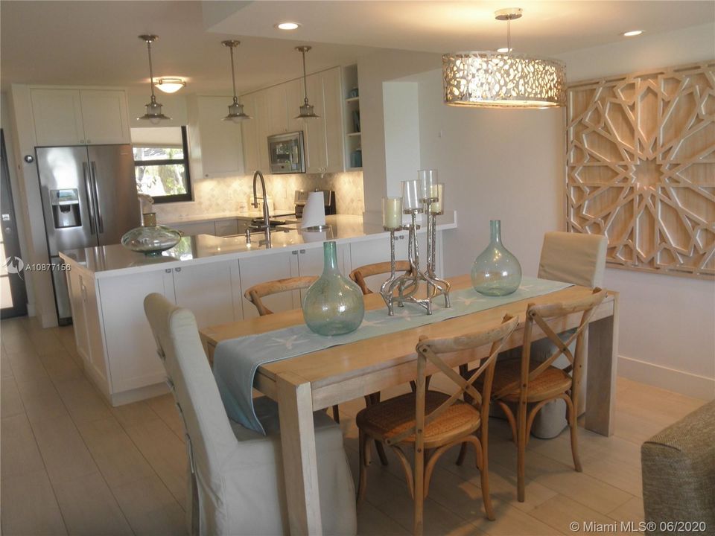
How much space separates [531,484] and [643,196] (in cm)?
190

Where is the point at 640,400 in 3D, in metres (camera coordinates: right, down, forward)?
(1.65, 0.78, 3.52)

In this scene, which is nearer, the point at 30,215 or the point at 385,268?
the point at 385,268

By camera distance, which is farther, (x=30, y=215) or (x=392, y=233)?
(x=30, y=215)

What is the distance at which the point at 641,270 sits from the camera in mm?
3705

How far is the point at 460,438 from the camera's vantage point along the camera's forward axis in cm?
227

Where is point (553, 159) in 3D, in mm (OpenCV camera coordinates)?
(1336, -738, 4105)

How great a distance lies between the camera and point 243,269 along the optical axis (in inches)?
161

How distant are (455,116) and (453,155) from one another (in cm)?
31

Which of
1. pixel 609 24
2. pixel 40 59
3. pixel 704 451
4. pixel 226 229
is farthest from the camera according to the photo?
pixel 226 229

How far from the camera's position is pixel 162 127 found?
24.2ft

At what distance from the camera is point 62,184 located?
588 centimetres

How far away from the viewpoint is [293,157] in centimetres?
658

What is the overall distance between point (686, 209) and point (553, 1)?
149 centimetres

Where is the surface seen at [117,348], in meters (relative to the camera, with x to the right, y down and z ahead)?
(-1.49, 0.50, 3.75)

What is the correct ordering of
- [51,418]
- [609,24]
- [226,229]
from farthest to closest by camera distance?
[226,229] → [51,418] → [609,24]

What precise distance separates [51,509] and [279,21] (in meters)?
2.44

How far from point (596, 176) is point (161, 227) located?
288cm

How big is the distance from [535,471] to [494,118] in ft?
8.81

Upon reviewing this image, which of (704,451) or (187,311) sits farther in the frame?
(187,311)

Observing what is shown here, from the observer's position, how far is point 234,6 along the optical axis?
8.80 ft

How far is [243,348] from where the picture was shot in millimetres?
2342

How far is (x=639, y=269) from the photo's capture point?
146 inches
